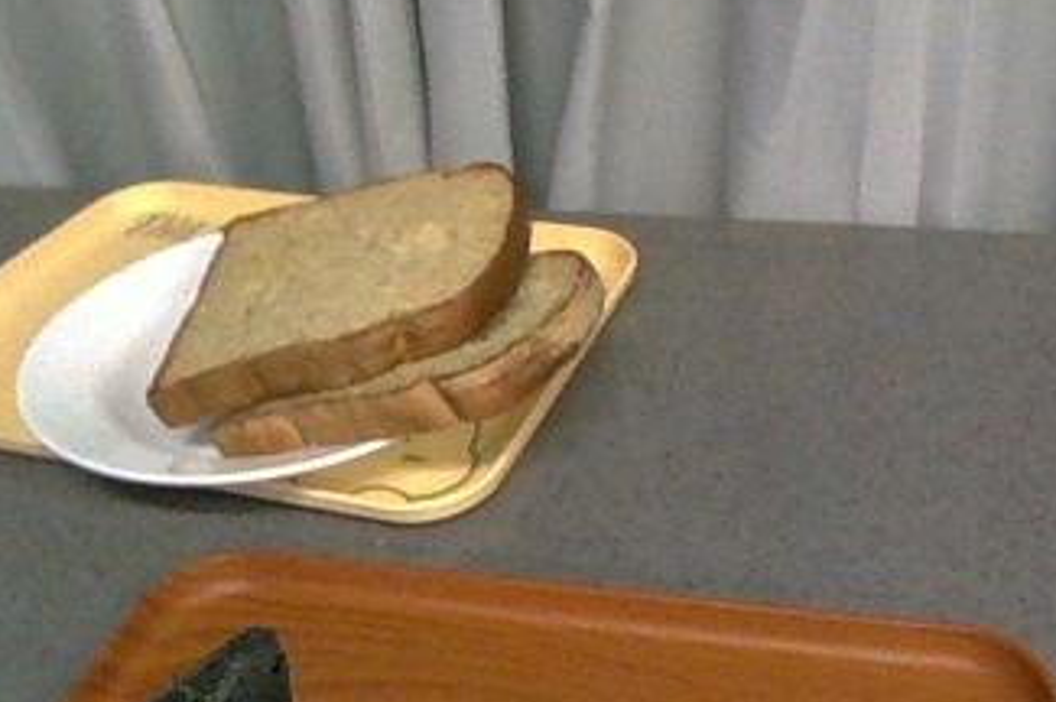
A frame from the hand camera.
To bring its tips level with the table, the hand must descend 24.2 cm.
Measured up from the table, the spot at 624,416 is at 0.0 cm.
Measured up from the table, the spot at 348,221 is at 8.4 cm.
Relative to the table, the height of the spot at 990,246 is 0.0 cm.
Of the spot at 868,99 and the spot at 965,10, the spot at 965,10 is higher.
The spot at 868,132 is 6.0 cm above the table.
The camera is 31.7 cm above the table.
